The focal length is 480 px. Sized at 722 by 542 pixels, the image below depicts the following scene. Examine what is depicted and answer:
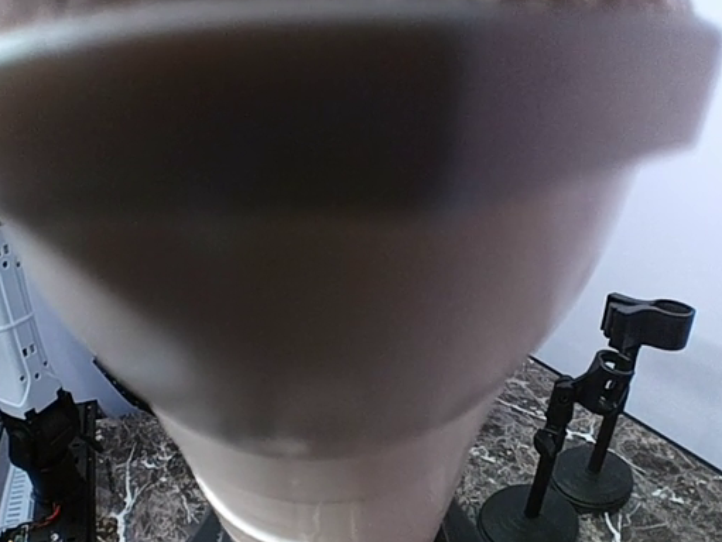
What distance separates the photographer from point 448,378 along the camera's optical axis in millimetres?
51

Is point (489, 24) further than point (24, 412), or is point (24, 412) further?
point (24, 412)

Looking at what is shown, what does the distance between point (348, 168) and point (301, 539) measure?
1.96 inches

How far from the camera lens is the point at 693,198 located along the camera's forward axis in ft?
1.687

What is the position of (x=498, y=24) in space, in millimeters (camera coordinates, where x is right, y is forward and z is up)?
(12, 35, 20)

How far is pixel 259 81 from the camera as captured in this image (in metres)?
0.035

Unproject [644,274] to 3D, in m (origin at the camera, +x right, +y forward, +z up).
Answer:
(0.400, 0.602, -0.007)

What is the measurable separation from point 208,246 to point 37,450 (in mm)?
527

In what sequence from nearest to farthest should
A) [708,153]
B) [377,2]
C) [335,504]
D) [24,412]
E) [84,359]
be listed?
[377,2] → [335,504] → [24,412] → [708,153] → [84,359]

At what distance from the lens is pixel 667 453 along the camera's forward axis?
20.87 inches

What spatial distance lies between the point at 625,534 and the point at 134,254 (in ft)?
1.868

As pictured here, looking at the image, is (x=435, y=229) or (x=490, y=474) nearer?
(x=435, y=229)

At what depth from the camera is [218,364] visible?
0.048 metres

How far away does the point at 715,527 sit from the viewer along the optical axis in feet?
1.306

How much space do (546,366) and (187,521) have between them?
0.608 meters

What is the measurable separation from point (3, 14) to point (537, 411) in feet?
2.384

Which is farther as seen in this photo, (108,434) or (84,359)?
(84,359)

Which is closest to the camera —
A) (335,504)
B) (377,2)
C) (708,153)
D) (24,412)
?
(377,2)

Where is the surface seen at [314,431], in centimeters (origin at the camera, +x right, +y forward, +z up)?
(-0.5, 5.1, -1.8)

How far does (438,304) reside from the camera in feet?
0.151

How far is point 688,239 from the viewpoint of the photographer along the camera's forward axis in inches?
20.92

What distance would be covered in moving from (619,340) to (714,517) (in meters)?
0.273

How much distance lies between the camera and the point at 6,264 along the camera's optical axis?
0.370 metres
